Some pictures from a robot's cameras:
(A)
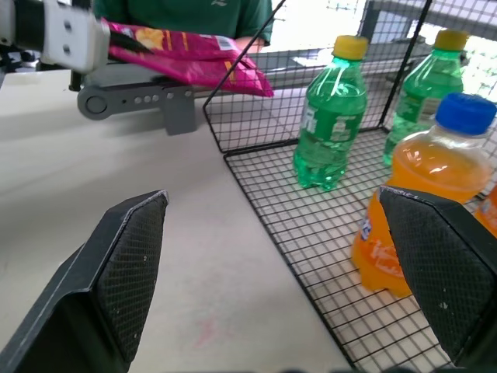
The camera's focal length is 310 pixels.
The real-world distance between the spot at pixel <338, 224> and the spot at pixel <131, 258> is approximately 10.9 inches.
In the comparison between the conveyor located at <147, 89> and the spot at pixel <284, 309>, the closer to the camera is the spot at pixel <284, 309>.
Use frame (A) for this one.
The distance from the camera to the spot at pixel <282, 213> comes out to 12.8 inches.
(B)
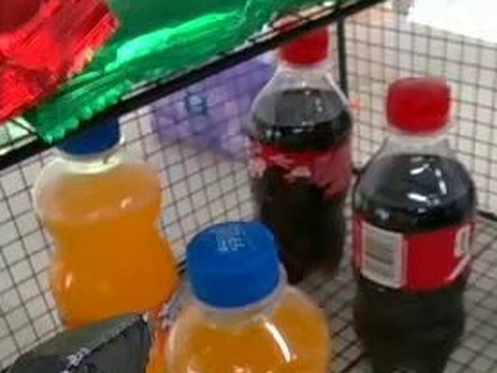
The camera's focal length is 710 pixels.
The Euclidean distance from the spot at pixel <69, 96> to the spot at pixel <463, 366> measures 11.2 inches.
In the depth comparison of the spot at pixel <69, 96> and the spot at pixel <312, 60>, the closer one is the spot at pixel <69, 96>.
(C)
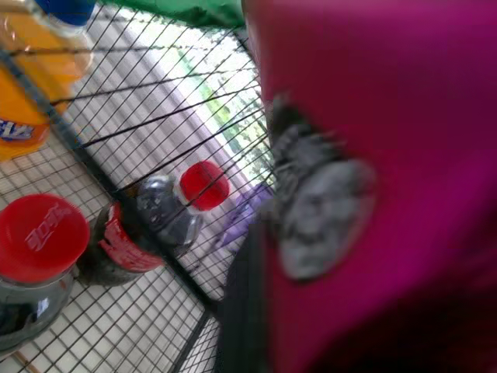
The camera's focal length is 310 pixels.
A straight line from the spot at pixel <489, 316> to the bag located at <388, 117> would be 1.5 inches long.
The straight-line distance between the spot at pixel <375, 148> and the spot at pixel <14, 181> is 12.1 inches.
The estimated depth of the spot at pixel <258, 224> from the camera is 3.2 inches.
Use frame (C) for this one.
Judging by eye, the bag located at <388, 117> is 1.8 inches from the camera.
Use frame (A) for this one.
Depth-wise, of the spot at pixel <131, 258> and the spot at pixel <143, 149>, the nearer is the spot at pixel <131, 258>.
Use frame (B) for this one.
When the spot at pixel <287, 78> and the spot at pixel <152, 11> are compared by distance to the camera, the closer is the spot at pixel <152, 11>.
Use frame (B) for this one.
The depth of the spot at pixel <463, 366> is 14.5 inches.
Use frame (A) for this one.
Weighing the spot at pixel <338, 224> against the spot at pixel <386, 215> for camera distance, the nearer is the spot at pixel <386, 215>.
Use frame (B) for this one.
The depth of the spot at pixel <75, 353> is 3.1 inches.
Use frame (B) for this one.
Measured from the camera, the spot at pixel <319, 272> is 16.8 inches away.
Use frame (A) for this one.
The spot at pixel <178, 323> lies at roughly 8.8 inches from the camera.
